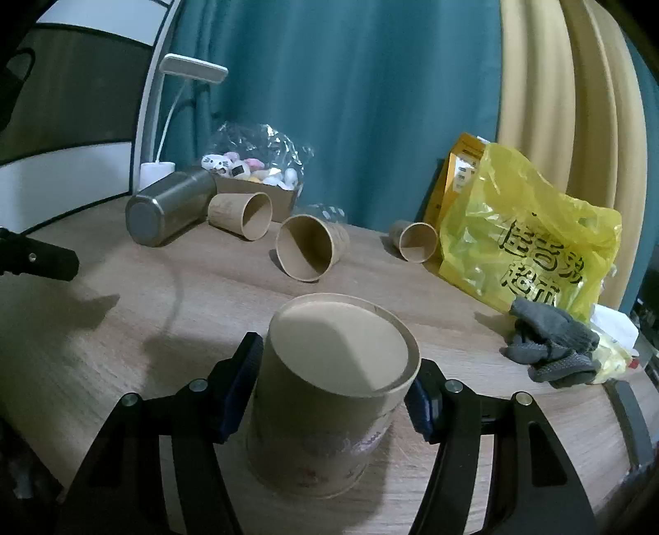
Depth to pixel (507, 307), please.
~29.8 cm
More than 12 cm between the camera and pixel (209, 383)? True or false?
false
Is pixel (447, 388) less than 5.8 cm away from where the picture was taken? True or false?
false
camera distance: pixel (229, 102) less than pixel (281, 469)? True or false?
false
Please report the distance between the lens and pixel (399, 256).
~43.8 cm
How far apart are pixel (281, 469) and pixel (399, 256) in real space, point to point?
~40.2 cm
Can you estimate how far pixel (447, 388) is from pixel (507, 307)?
~31.5 cm
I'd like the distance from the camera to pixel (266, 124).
~48.3 cm
